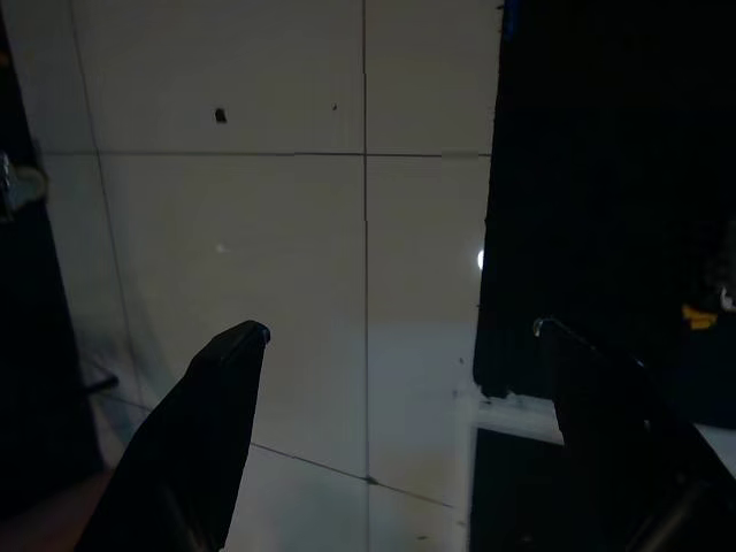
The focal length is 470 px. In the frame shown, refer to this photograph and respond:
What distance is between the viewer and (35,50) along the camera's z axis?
2.629 feet

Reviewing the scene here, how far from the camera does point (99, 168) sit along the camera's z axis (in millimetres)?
813

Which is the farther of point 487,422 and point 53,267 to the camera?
point 53,267

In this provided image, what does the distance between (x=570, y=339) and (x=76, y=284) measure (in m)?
1.009

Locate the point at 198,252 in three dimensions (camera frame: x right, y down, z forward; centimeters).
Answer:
(-28.4, -3.7, 76.7)

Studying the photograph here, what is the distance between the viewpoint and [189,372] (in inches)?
3.33

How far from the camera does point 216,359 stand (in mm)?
85

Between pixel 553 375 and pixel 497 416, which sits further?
pixel 497 416

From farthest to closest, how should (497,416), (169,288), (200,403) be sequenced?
(169,288), (497,416), (200,403)

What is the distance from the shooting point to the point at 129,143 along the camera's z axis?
78.1 centimetres

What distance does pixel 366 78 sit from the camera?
552mm

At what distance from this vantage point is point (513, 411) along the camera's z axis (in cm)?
57.4

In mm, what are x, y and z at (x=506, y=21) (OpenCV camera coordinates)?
(130, -245, 451)

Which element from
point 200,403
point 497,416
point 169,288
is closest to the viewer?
point 200,403

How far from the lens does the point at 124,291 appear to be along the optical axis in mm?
853

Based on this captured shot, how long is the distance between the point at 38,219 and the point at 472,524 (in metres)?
0.940

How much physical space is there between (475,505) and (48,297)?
88.6cm

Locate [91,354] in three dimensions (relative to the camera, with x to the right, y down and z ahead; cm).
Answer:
(-56.4, 16.1, 93.7)

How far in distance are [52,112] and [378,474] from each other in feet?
2.724

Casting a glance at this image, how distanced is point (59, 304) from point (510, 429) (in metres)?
0.899

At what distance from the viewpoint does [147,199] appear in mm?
787
